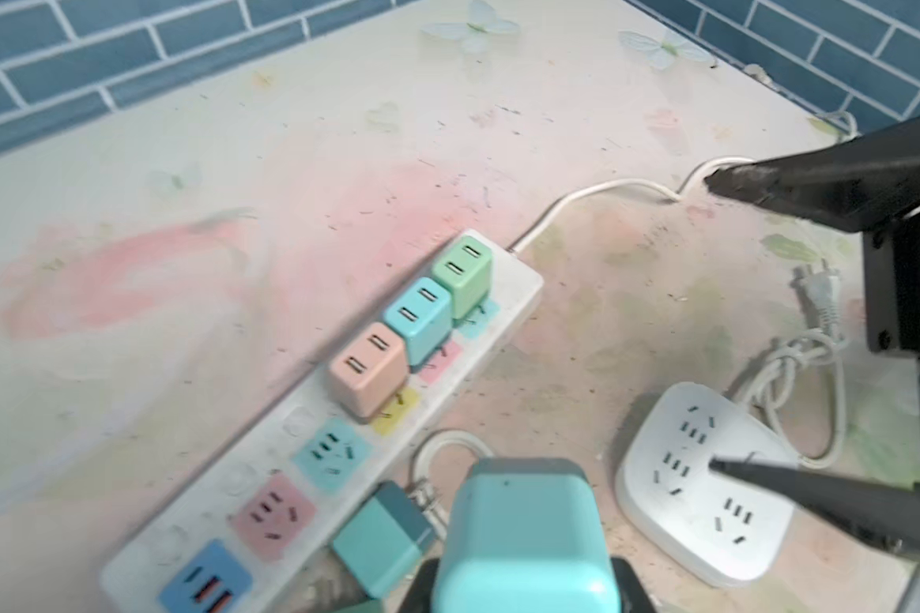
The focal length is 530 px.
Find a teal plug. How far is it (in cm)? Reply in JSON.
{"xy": [523, 594], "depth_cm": 7.2}
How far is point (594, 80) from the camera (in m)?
0.621
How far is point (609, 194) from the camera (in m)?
0.516
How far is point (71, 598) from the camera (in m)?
0.296
